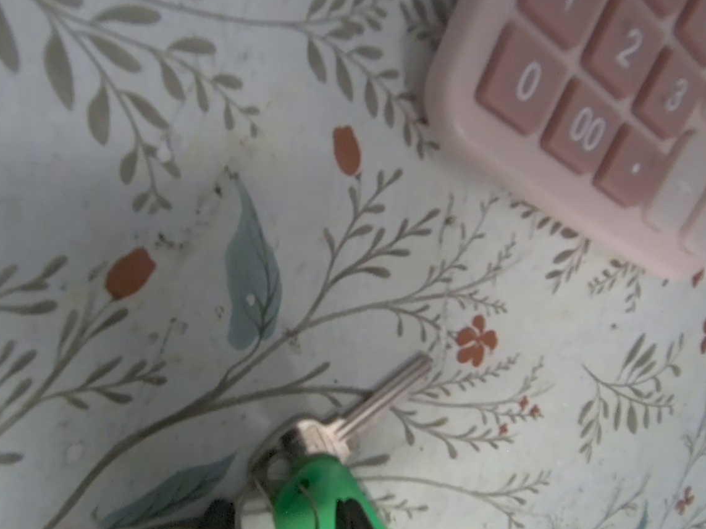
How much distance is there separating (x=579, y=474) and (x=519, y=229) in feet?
0.318

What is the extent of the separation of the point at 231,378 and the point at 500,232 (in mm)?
79

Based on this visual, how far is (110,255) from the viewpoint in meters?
0.069

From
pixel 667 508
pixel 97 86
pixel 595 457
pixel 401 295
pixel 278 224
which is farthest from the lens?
pixel 667 508

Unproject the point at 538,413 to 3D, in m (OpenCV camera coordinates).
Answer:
(0.058, 0.046, 0.144)

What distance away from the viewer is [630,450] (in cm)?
17.8

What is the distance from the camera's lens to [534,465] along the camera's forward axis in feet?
0.485

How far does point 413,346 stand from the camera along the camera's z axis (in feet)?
0.364

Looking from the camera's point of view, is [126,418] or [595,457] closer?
[126,418]

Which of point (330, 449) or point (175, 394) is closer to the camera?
point (175, 394)

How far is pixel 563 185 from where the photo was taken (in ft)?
0.362

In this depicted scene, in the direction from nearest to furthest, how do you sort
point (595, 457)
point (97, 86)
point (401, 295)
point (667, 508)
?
point (97, 86) → point (401, 295) → point (595, 457) → point (667, 508)

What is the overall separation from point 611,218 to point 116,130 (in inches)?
4.76

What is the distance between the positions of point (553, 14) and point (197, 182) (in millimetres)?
77

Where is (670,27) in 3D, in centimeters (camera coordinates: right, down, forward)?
(7.0, -5.0, 11.0)

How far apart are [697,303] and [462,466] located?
0.117 meters

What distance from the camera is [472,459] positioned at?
5.16 inches

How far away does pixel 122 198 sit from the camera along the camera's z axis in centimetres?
6.9

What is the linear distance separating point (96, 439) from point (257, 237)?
49 millimetres

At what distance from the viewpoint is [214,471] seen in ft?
0.285

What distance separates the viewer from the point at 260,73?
79mm

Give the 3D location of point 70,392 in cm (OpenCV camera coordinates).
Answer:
(-5.3, 2.2, 6.9)
